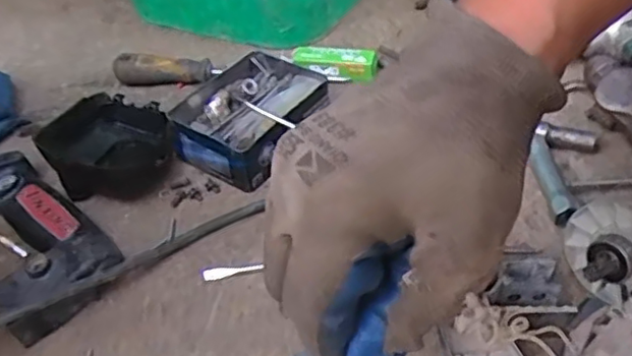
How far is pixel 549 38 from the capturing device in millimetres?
236

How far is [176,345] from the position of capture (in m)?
0.48

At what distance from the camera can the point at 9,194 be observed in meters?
0.57

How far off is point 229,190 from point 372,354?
1.196ft

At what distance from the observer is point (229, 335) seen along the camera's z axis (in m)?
0.47

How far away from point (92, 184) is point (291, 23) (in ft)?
0.91

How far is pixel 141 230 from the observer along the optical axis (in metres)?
0.56

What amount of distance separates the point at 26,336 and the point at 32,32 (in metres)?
0.49

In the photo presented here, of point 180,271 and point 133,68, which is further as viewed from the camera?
point 133,68

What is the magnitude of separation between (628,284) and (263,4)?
0.43 meters

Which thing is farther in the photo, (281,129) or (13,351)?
(281,129)

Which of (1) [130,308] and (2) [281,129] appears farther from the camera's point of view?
(2) [281,129]

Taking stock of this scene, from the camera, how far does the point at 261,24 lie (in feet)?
2.30

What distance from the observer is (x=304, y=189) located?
0.21m

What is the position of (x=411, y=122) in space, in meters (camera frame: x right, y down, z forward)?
(0.031, -0.018, 0.213)

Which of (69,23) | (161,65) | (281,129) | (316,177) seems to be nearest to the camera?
(316,177)

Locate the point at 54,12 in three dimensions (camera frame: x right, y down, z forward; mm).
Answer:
(-339, -215, 852)

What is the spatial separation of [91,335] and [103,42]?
0.43 m

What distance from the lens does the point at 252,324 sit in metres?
0.48

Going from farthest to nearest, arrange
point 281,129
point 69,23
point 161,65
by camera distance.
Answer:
point 69,23 > point 161,65 > point 281,129

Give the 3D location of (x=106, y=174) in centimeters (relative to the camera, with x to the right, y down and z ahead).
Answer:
(-17.9, -0.3, 56.4)

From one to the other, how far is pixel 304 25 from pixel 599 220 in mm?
390

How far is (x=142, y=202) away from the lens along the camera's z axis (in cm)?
58.3
